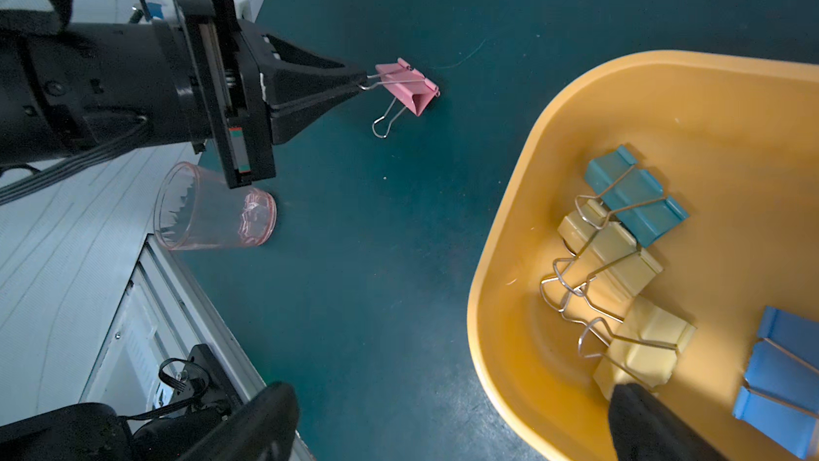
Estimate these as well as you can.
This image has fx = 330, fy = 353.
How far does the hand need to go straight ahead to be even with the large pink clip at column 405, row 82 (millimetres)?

I'd say 227 millimetres.

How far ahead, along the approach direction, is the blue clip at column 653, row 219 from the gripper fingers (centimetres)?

9.6 centimetres in the pointing direction.

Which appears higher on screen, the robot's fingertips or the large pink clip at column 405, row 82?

The large pink clip at column 405, row 82 is higher in the photo.

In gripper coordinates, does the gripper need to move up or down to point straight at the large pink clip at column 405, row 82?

In the end effector's frame, the vertical direction toward the large pink clip at column 405, row 82 is up.

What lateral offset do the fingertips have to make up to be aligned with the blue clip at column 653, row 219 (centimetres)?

11.2 centimetres to the right to line up with the blue clip at column 653, row 219.

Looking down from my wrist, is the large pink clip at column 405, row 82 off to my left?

Yes.

